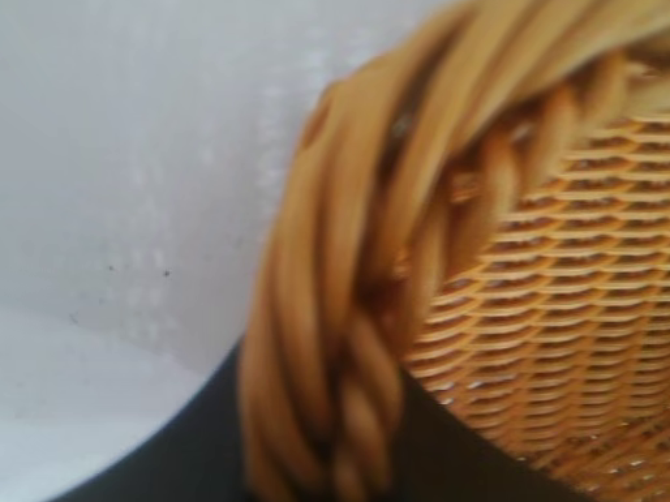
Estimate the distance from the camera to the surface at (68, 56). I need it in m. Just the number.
0.130
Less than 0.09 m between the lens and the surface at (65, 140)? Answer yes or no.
no
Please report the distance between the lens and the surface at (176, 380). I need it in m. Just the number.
0.171
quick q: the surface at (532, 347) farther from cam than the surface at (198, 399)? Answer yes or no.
yes
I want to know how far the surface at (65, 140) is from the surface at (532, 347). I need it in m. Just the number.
0.129
